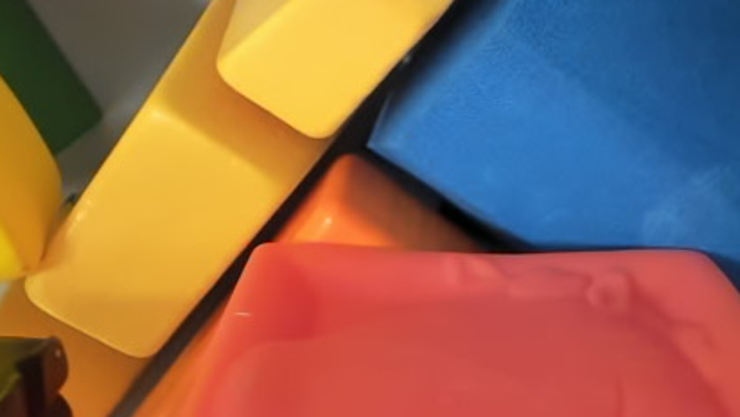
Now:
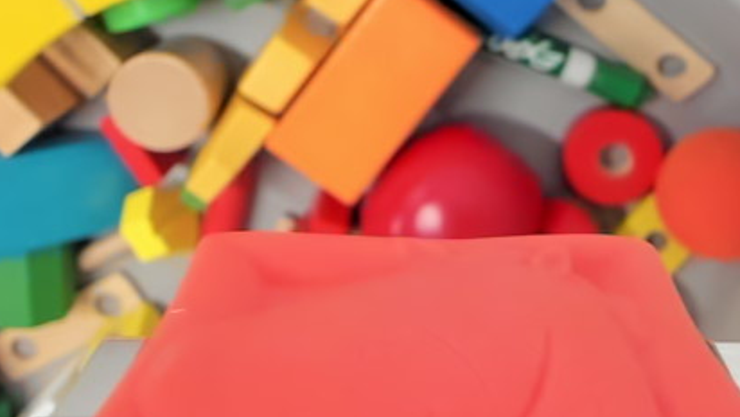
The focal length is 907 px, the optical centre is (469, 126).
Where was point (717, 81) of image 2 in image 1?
out of view
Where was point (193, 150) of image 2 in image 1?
out of view
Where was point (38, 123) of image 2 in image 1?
out of view
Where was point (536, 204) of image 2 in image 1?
out of view
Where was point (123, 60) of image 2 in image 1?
out of view
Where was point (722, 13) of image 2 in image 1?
out of view
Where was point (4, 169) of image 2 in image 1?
out of view
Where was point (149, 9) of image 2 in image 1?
out of view
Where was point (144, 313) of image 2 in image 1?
out of view
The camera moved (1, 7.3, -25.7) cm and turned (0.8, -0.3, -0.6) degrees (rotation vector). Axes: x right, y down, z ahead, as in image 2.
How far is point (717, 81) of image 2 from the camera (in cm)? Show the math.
Match in image 1: out of view, so can't triangulate
Estimated depth ≈ 42.5 cm
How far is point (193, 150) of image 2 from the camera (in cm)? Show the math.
Match in image 1: out of view, so can't triangulate
Estimated depth ≈ 43.9 cm
